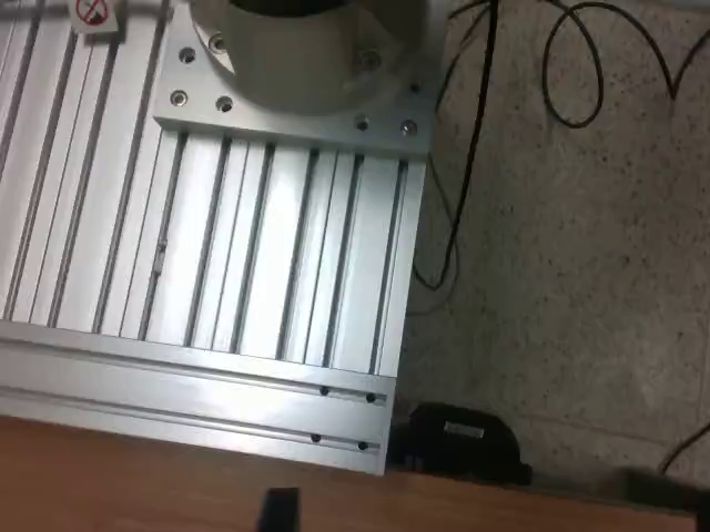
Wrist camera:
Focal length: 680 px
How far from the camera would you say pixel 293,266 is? roughly 17.4 inches
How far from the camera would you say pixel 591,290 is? roughly 48.0 inches
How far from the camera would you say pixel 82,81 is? roughly 18.7 inches
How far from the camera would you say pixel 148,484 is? roughly 18.8 inches
